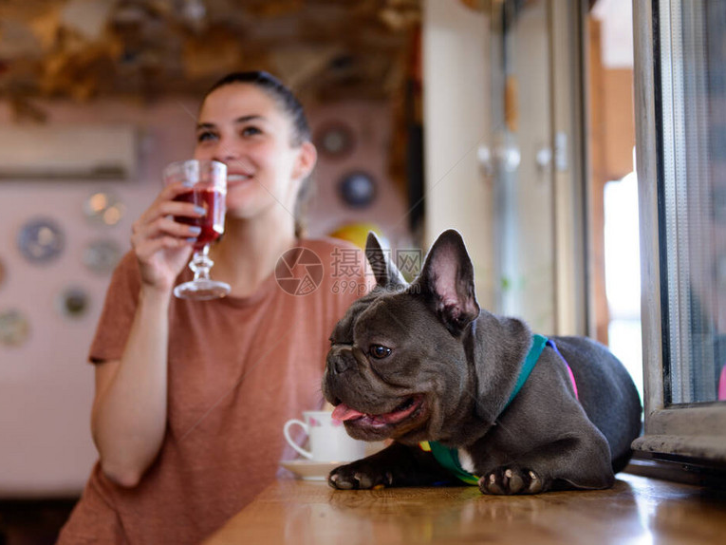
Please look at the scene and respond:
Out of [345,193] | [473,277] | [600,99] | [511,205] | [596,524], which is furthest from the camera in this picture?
[345,193]

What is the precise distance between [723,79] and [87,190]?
4.57 metres

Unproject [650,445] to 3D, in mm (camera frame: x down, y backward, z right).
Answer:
(168, -771, 278)

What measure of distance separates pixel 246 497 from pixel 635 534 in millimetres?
745

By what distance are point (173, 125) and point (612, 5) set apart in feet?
12.0

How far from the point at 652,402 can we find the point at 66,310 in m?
4.52

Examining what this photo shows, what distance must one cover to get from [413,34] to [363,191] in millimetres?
2025

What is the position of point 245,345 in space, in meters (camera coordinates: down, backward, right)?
(0.11, -1.16, -0.17)

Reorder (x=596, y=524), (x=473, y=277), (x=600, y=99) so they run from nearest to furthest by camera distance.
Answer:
(x=596, y=524), (x=473, y=277), (x=600, y=99)

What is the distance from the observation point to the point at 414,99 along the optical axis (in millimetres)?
2761

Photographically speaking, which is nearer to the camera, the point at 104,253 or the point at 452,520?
the point at 452,520

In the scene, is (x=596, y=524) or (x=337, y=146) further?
(x=337, y=146)

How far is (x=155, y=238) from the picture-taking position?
105 centimetres

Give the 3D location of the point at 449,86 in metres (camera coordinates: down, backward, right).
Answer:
(-0.46, -1.97, 0.21)

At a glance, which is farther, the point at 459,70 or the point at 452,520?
the point at 459,70

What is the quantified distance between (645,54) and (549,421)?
402mm

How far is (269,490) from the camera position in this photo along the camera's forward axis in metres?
0.87

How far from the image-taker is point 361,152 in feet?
15.9

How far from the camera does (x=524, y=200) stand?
6.45ft

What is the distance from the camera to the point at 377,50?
4221 millimetres

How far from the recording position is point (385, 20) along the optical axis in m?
3.37

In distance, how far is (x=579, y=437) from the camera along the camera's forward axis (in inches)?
30.6

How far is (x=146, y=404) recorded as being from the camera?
3.76 ft
